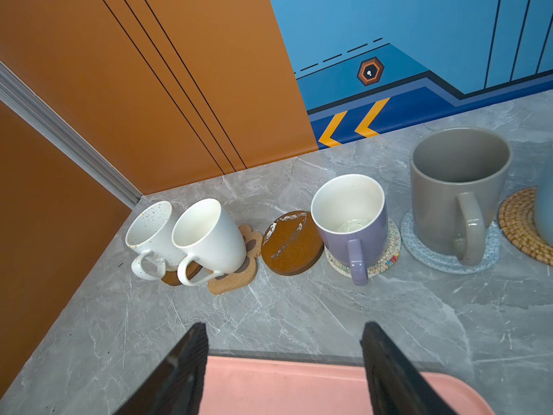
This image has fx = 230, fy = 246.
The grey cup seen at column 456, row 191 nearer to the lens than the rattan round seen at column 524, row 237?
Yes

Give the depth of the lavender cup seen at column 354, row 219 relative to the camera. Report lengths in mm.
About 341 mm

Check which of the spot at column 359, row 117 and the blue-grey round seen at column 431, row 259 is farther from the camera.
The spot at column 359, row 117

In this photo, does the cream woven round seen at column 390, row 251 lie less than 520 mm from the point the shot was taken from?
Yes

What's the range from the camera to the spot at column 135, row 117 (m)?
About 0.578 m

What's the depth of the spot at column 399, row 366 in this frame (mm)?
About 68 mm

